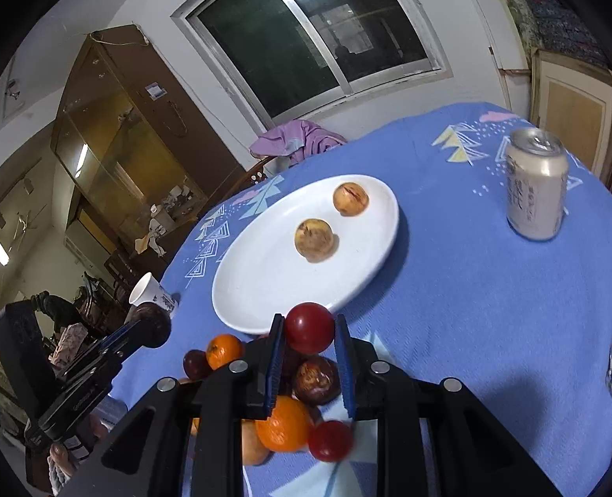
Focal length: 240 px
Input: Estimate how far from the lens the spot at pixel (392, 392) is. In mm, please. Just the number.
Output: 61
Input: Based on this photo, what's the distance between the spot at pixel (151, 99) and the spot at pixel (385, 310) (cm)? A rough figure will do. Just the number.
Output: 142
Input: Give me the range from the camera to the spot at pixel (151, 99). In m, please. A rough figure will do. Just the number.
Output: 0.91
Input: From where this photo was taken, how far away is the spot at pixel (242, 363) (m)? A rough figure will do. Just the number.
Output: 0.08
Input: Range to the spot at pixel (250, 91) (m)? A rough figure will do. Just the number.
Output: 1.26
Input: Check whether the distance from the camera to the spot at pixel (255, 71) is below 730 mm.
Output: no
